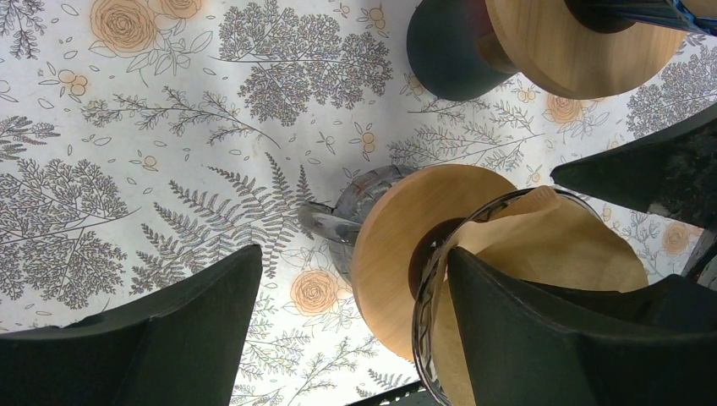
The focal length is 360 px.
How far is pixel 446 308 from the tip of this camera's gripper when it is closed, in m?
0.048

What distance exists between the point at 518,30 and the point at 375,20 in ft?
0.503

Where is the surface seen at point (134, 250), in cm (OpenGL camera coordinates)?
(-16.5, -3.2, -26.3)

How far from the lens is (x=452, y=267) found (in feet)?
0.460

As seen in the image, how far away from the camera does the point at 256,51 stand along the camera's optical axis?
265mm

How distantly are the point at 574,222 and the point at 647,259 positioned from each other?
323mm

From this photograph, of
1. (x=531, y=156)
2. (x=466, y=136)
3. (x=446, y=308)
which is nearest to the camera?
(x=446, y=308)

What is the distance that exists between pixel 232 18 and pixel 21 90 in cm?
14.3

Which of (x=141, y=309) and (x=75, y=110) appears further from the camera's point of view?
(x=75, y=110)

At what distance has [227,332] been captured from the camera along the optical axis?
0.367 feet

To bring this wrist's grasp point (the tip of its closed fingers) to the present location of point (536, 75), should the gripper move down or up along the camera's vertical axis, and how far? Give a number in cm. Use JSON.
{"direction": "up", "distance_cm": 8.1}

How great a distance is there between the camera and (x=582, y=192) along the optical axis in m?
0.226

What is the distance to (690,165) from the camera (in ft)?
0.559

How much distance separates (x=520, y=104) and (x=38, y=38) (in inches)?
14.37

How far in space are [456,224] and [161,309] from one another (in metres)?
0.160

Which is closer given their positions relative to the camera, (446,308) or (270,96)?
(446,308)

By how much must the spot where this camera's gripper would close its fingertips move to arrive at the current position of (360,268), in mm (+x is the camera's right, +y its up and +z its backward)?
(2, -15, -47)

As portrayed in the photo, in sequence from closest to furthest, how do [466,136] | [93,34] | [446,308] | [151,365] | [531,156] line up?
1. [151,365]
2. [446,308]
3. [93,34]
4. [466,136]
5. [531,156]

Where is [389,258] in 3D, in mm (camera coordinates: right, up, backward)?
(16, -28, -199)

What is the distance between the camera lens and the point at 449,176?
201 mm

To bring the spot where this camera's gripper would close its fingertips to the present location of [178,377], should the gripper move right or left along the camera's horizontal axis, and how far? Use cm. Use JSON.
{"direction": "left", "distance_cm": 3.9}

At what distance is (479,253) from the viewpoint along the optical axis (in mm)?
166

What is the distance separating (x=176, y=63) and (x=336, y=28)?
119 millimetres

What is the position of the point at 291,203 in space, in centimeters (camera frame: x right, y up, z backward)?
(-5.4, 0.3, -28.8)

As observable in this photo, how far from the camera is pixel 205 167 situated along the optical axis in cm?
26.8

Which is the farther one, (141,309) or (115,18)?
(115,18)

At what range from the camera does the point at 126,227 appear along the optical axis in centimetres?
26.0
